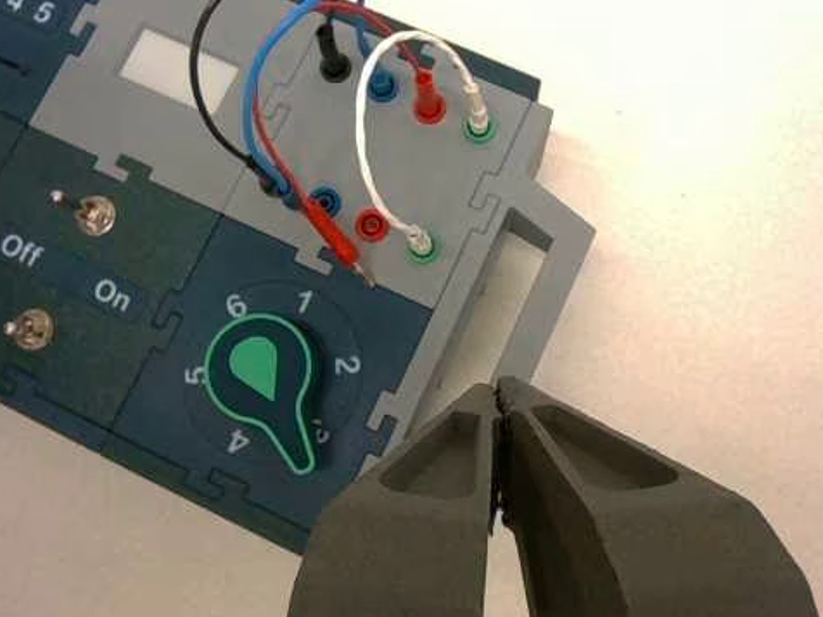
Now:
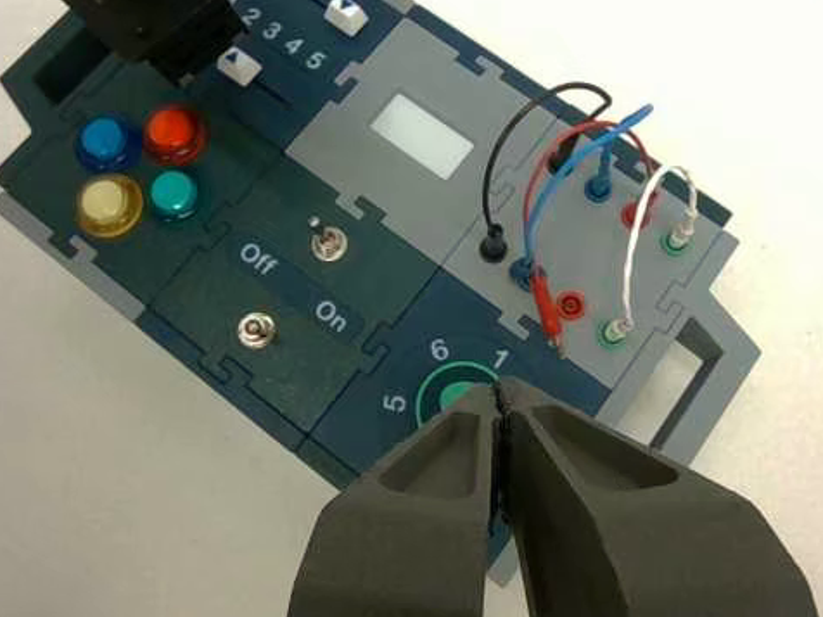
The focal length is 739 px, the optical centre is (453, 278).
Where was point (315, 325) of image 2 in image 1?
[96, 310]
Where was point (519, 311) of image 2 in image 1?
[317, 244]
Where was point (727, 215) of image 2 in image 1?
[534, 83]
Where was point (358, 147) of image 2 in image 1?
[110, 100]
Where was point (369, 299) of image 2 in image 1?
[150, 268]
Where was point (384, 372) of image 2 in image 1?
[180, 344]
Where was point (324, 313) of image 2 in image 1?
[103, 294]
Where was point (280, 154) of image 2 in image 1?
[25, 128]
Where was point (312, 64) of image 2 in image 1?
[41, 18]
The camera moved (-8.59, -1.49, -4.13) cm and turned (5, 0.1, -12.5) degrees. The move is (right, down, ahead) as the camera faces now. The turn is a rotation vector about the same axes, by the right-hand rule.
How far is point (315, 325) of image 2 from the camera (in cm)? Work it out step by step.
In image 1: (96, 310)
Lens distortion: small
With the camera's turn undone = (96, 310) rotated by (-5, -0.1, 12.5) degrees = (88, 296)
Disparity in x = 88 - 315 = -227 px
Pixels from centre = 88 - 453 = -365 px
Depth = (focal length · move right - pixels from centre · move ahead) / disparity = (739 · (-8.59) - (-365) · (-4.13)) / (-227) = (-6348.01 - 1507.45) / (-227) = -7855.46 / (-227) = 34.6 cm
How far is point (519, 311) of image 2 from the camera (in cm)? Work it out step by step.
In image 1: (317, 244)
Lens distortion: small
With the camera's turn undone = (317, 244) rotated by (-5, -0.1, 12.5) degrees = (320, 279)
Disparity in x = 320 - 519 = -199 px
Pixels from centre = 320 - 453 = -133 px
Depth = (focal length · move right - pixels from centre · move ahead) / disparity = (739 · (-8.59) - (-133) · (-4.13)) / (-199) = (-6348.01 - 549.29) / (-199) = -6897.3 / (-199) = 34.7 cm
